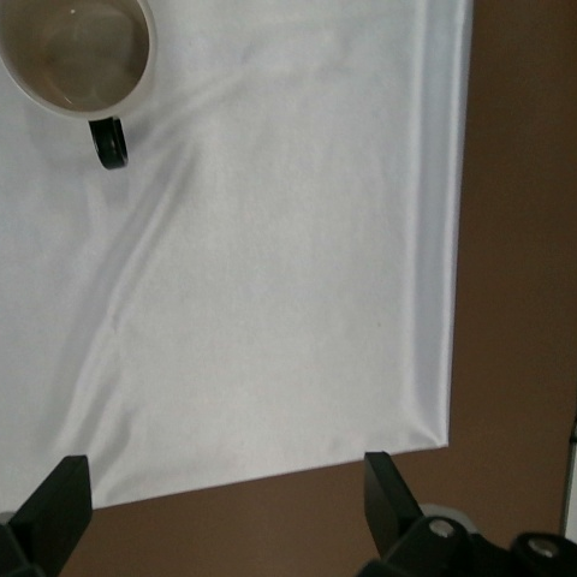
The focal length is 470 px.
<question>how far to strafe and how far to raise or lower to aim at the cloth at (220, 311)
No need to be exact.</question>
<answer>2 centimeters to the left and 1 centimeter up, then it's aligned.</answer>
<question>So is the mug at (78, 54) left of the fingers, or right of them?</question>
<answer>Left, judging by the image.</answer>
<question>In the eye-in-hand camera, how far vertically is the mug at (78, 54) from the gripper's approach line? No need to be exact.</question>
<answer>Nudge it 21 centimeters up.</answer>
<question>Forward gap along the gripper's pointing direction between gripper tips and the cloth at (220, 311)? No need to be exact.</question>
<answer>About 27 centimeters, forward only.</answer>
<question>Quick check: fingertips to the mug at (78, 54), along the approach axis, how far? No need to be exact.</question>
<answer>21 centimeters.</answer>
